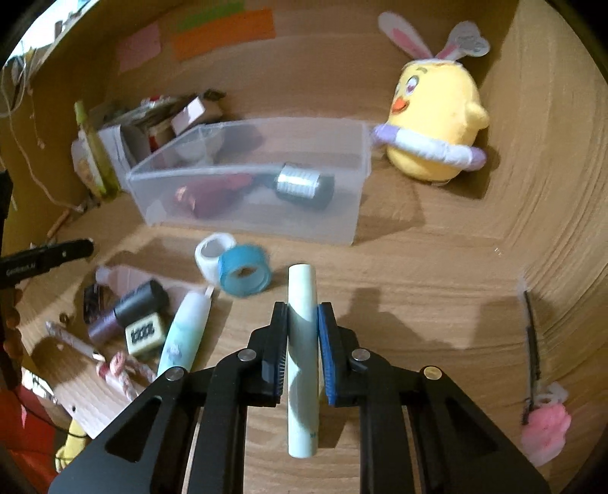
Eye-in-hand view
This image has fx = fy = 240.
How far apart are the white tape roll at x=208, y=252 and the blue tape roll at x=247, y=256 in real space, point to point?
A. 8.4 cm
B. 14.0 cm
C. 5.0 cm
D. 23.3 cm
C
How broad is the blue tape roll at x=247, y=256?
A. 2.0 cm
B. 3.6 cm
B
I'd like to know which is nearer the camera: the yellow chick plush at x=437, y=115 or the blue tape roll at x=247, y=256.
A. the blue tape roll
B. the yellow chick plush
A
